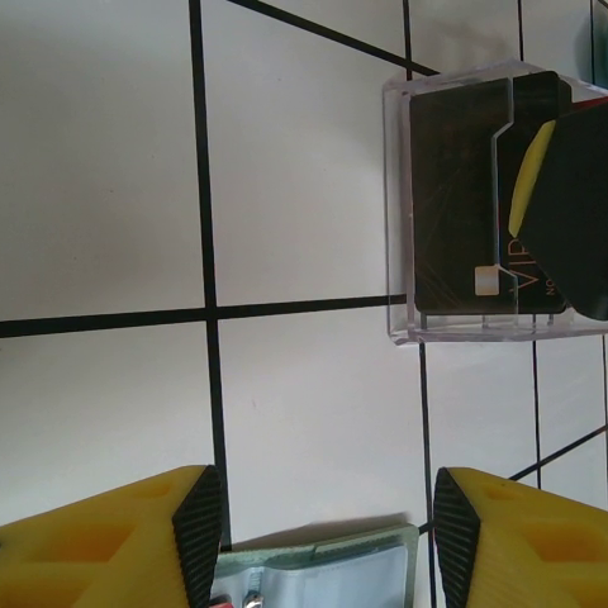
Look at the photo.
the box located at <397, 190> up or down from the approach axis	up
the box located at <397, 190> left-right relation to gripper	right
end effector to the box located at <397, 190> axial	0.138 m
